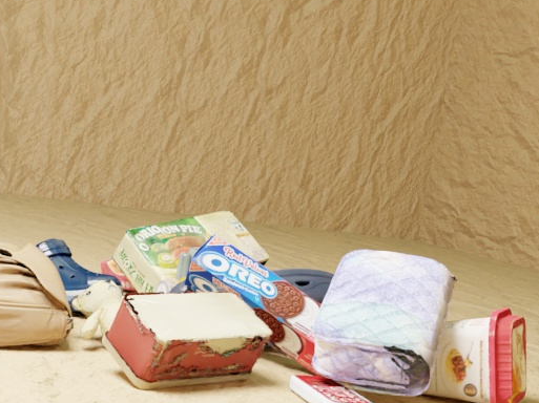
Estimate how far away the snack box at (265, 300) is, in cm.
115.8
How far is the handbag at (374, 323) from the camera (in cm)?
107.8
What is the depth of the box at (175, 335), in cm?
102.2
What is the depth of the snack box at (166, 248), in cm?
149.6
